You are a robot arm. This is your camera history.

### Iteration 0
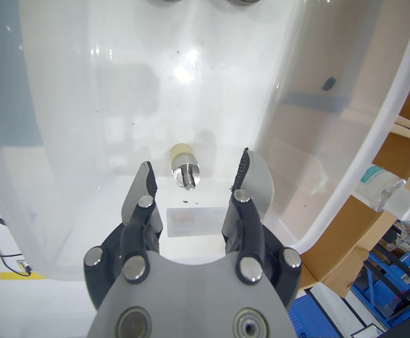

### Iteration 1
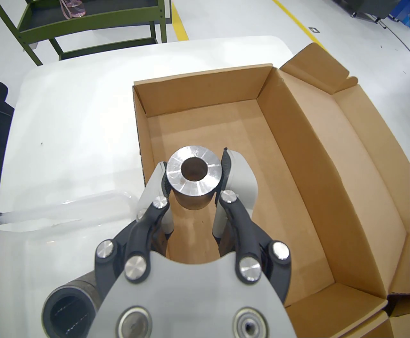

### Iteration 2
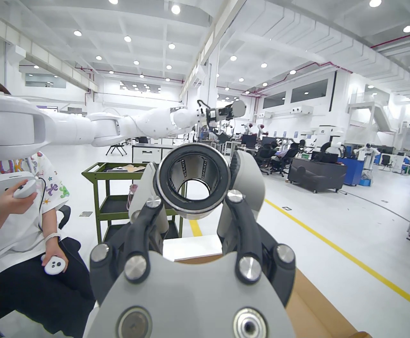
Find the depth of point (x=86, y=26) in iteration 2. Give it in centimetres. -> Point (x=86, y=26) in iteration 2 sits about 372.8 cm away.
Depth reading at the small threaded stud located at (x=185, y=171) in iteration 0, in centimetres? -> The small threaded stud located at (x=185, y=171) in iteration 0 sits about 12.6 cm away.

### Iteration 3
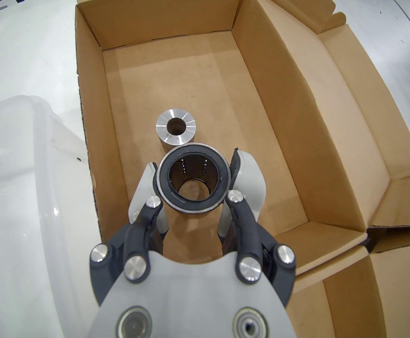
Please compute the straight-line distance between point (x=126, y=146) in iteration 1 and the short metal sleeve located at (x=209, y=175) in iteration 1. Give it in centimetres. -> approx 18.1 cm
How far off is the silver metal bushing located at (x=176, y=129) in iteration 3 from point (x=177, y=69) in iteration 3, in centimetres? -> Just about 11.5 cm.
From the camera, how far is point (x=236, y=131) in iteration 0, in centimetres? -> The depth is 17.0 cm.
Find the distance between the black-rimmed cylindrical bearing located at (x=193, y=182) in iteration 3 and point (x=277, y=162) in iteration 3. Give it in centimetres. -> Somewhere around 11.2 cm.
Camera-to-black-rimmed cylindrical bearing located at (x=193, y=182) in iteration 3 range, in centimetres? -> Somewhere near 18.1 cm.
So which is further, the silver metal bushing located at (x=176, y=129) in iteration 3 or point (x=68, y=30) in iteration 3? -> Point (x=68, y=30) in iteration 3, I'd say.
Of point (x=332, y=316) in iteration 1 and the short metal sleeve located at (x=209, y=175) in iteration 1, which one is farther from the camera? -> Point (x=332, y=316) in iteration 1 sits farther back.
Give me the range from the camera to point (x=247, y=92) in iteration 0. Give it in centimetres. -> I'd estimate 15.2 cm.
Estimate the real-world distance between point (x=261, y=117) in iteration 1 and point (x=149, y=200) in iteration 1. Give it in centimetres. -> Around 24.3 cm.
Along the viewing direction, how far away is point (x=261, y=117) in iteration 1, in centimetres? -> About 26.6 cm from the camera.
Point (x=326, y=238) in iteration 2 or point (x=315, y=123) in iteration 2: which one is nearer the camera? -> Looks like point (x=326, y=238) in iteration 2.
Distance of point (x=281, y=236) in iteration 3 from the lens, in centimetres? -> That's 16.7 cm.
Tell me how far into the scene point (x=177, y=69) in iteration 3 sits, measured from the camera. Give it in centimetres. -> The camera is 21.3 cm from point (x=177, y=69) in iteration 3.
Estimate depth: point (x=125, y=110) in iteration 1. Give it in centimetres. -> 26.1 cm from the camera.
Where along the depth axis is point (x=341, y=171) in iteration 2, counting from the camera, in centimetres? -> Depth: 291.4 cm.
